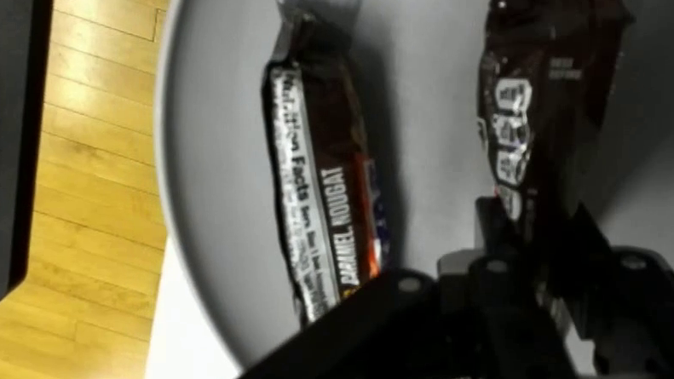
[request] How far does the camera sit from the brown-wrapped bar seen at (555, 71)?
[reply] 4.8 inches
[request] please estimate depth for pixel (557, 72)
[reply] 4.8 inches
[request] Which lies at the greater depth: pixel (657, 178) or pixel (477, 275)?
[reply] pixel (657, 178)
